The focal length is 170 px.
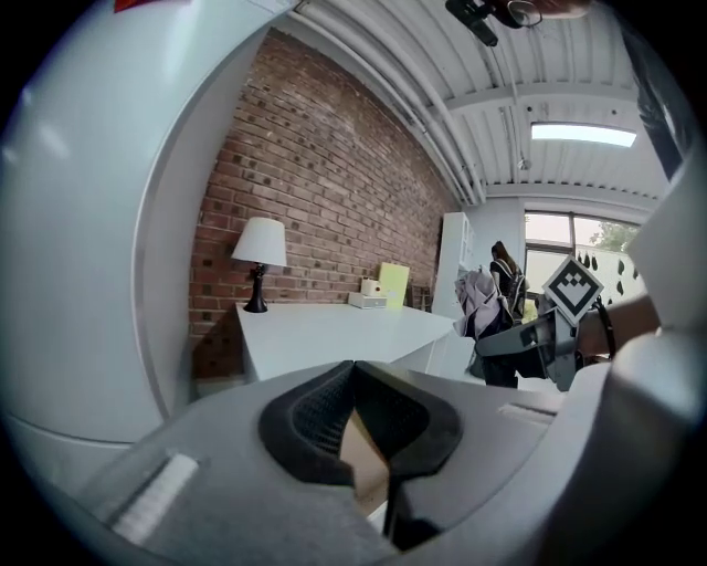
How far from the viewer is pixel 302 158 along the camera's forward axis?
733 mm

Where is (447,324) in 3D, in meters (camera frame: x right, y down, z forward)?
(0.588, 0.267, 0.942)

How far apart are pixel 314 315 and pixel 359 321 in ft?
0.680

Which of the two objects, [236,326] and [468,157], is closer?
[236,326]

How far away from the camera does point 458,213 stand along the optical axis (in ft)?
5.786

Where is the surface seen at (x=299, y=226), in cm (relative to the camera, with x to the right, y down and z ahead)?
(-27.1, -28.2, 80.1)

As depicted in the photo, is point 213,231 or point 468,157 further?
point 468,157

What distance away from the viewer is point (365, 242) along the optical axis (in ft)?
3.688

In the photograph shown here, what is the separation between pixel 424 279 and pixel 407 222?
2.427 ft

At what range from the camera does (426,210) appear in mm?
1693

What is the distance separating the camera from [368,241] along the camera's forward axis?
1.146 meters

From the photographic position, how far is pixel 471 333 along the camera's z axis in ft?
0.746

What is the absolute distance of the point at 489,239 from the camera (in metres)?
2.348

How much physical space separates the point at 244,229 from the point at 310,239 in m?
0.364

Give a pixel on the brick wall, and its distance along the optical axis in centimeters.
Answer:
(322, 200), 85.7 centimeters

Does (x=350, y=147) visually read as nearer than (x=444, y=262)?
Yes

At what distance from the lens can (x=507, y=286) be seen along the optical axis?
1.311 m

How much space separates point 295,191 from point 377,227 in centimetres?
63.8
